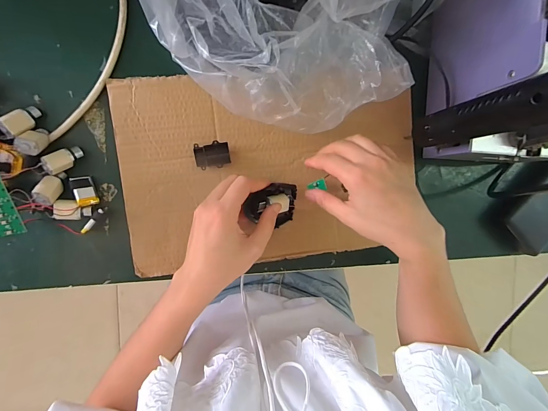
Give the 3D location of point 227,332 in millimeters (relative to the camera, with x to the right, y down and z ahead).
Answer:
(-59, 158, 380)

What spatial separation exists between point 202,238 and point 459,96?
306 mm

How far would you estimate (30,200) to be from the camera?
0.971ft

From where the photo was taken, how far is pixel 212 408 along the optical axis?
253 millimetres

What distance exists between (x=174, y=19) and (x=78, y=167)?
18.3cm

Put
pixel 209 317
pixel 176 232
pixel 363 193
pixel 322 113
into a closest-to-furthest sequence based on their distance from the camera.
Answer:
pixel 363 193 < pixel 322 113 < pixel 176 232 < pixel 209 317

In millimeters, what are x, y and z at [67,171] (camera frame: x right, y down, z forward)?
(-220, -36, 325)

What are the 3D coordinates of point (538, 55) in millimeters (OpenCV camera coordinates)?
(211, -120, 243)

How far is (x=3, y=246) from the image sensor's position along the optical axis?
324 millimetres

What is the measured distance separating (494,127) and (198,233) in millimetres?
272

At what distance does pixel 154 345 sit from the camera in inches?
11.87

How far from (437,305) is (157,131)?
13.66 inches

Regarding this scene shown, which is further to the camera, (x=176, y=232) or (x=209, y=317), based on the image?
(x=209, y=317)

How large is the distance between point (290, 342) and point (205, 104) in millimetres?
287

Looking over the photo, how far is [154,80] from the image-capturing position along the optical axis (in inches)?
12.89

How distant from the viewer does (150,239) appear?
1.112ft

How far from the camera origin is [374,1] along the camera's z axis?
0.29 meters

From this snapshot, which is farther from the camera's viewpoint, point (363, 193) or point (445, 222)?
point (445, 222)

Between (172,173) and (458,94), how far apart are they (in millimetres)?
322

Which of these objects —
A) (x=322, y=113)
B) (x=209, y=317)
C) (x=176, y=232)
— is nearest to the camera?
(x=322, y=113)

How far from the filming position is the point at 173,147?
33.7 centimetres

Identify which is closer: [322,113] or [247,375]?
[247,375]

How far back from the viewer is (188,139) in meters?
0.34
